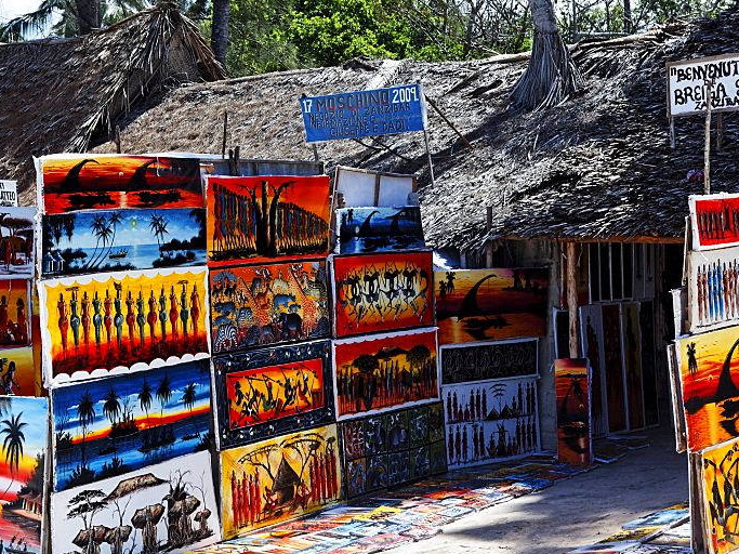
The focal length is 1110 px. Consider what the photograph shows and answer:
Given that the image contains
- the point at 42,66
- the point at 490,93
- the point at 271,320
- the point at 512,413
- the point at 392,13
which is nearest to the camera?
the point at 271,320

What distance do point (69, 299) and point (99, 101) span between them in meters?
9.97

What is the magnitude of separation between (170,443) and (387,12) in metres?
23.0

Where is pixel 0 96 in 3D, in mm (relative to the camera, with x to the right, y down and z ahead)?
(-5932, -2900, 17527)

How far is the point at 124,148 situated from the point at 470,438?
8065 millimetres

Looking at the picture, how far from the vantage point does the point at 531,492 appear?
9.34 metres

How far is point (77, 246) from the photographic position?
275 inches

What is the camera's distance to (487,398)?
34.6 ft

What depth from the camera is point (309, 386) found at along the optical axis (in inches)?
347

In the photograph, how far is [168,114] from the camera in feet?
54.8

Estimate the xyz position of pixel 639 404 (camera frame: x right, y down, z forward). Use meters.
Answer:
(2.87, 1.35, 11.90)

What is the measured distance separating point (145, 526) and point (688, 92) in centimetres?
584

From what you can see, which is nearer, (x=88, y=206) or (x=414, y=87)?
(x=88, y=206)

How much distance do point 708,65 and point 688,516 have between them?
3969 mm

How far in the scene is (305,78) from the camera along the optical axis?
16.3m

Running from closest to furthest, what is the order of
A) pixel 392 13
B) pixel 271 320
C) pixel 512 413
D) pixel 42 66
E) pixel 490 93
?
1. pixel 271 320
2. pixel 512 413
3. pixel 490 93
4. pixel 42 66
5. pixel 392 13

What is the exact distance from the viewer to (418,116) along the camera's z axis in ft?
36.3

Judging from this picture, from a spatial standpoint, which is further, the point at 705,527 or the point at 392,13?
the point at 392,13

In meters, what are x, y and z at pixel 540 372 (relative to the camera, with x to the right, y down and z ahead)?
(1.69, 0.95, 11.02)

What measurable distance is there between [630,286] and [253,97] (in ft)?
22.2

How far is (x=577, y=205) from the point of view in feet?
33.9

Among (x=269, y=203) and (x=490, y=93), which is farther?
(x=490, y=93)

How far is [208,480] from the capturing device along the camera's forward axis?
779 centimetres
